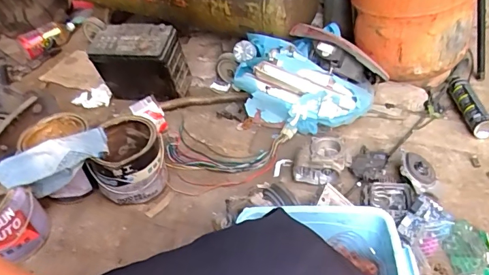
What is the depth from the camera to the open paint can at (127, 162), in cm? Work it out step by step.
Opposite edges: (126, 115), (126, 204)
Real size across the view ≈ 20.9 cm
Apparent size = 204 − 115 = 89 px
Focal length ≈ 410 px
Distance from the camera = focal length × real size ÷ apparent size = 410 × 20.9 ÷ 89 = 96.3 cm
